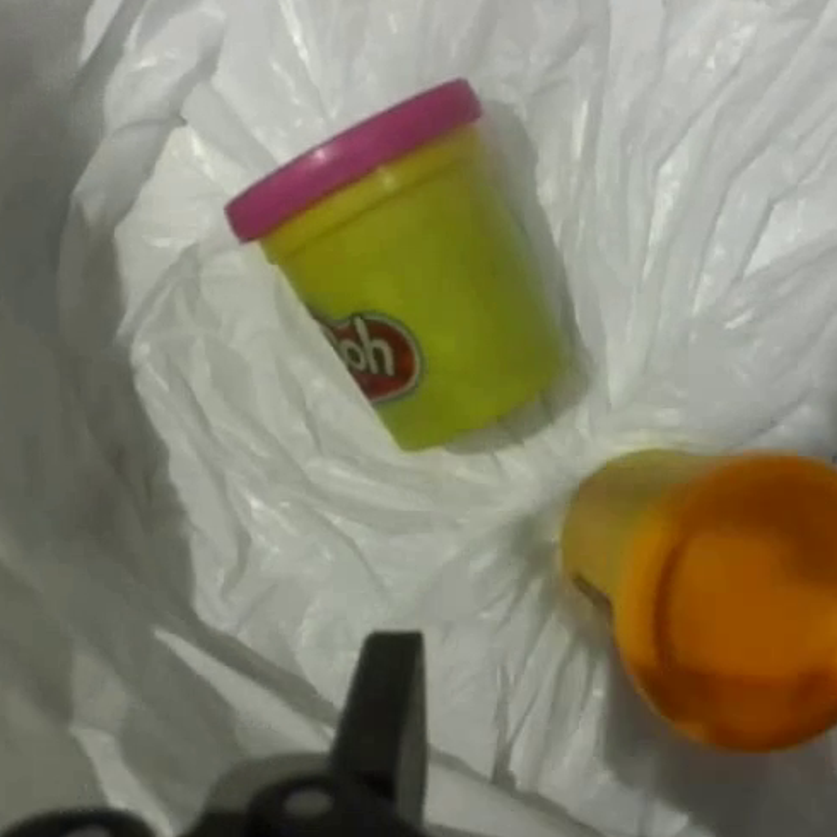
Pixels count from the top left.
width of the pink-lidded tub at 439,301?
Answer:
4.0 cm.
What's the distance from my viewpoint to the pink-lidded tub at 439,301?
Answer:
21.6 cm.
need distance the pink-lidded tub at 439,301 to the orange-lidded tub at 755,600
Answer:
7.4 cm.
